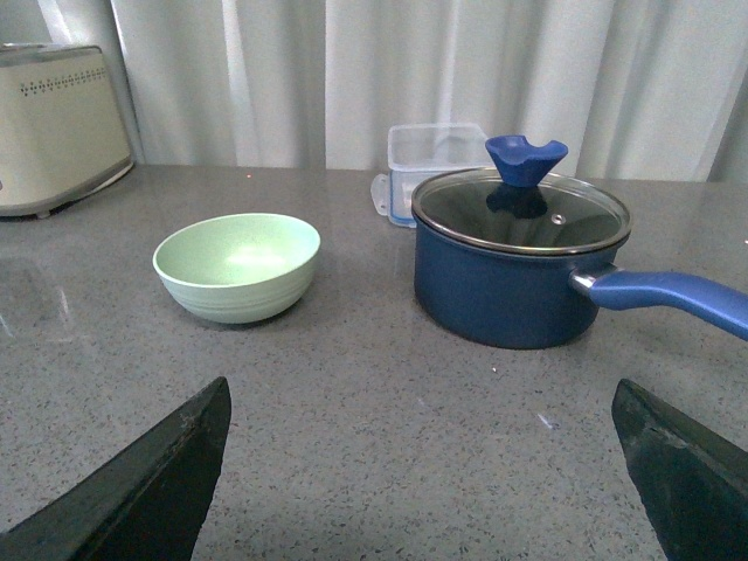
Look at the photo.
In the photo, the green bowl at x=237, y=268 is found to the left of the gripper.
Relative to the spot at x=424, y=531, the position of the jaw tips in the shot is higher.
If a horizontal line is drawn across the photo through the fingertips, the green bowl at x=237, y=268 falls above it.
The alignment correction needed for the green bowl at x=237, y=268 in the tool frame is 13.5 centimetres to the left and 13.0 centimetres down.
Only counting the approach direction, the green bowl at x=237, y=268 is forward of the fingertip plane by 30.2 centimetres.
